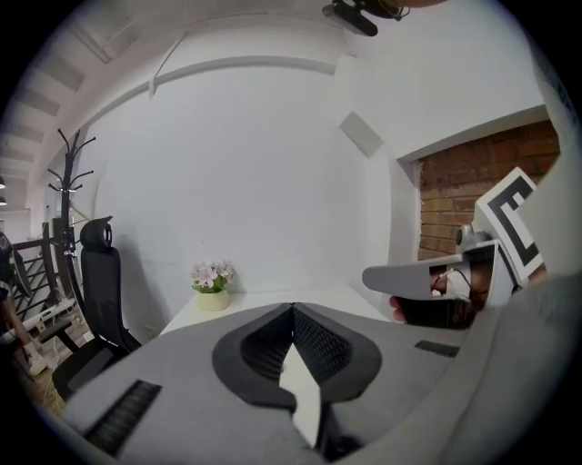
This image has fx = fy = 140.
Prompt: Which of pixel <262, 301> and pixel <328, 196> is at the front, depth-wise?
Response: Pixel <262, 301> is closer.

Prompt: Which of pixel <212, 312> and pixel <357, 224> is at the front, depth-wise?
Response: Pixel <212, 312> is closer.

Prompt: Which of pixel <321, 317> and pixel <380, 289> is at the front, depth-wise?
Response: Pixel <321, 317> is closer.

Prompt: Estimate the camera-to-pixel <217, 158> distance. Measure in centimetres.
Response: 58.3 cm or so.

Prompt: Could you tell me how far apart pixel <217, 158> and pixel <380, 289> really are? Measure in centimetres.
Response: Around 77.8 cm.

